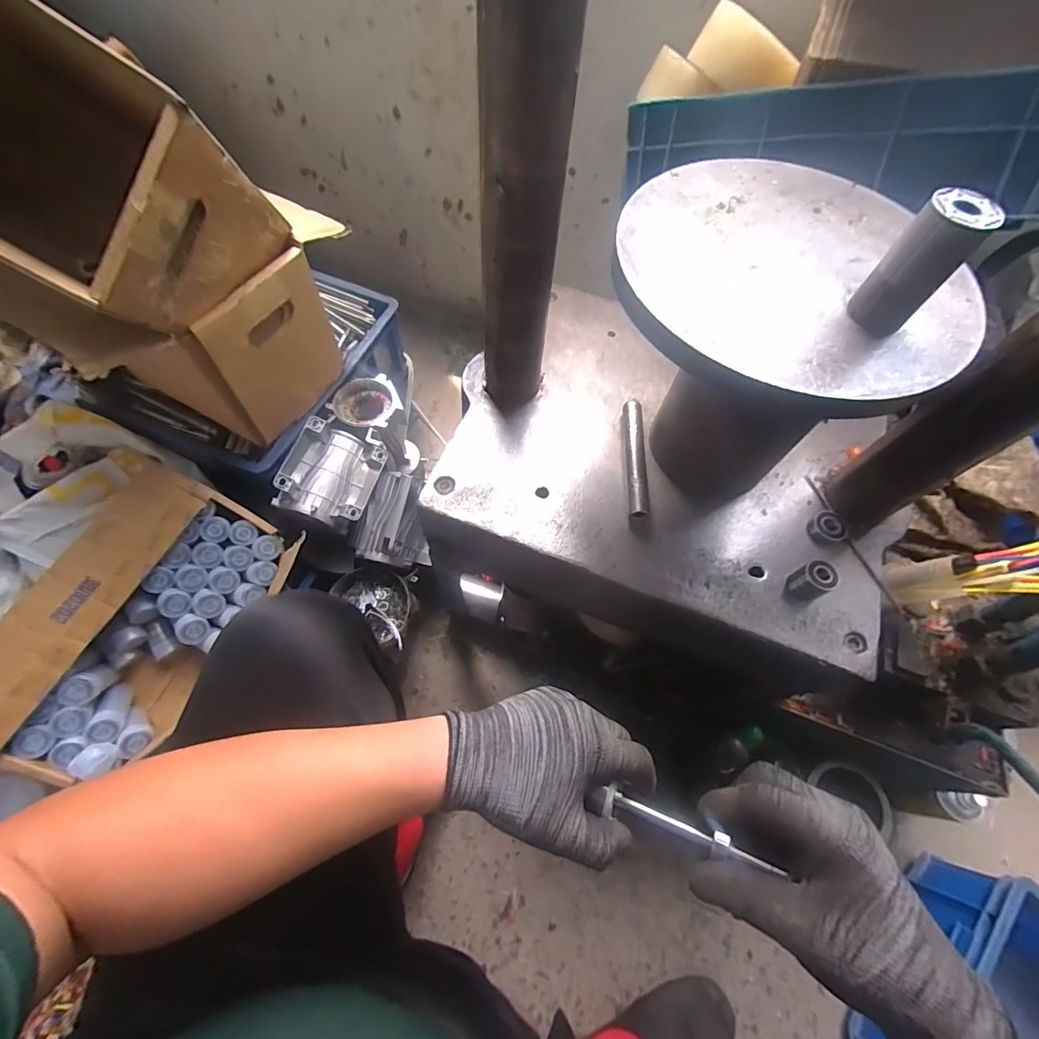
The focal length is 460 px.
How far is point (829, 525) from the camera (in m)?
0.46
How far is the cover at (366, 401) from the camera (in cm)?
74.1
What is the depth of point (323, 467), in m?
0.66
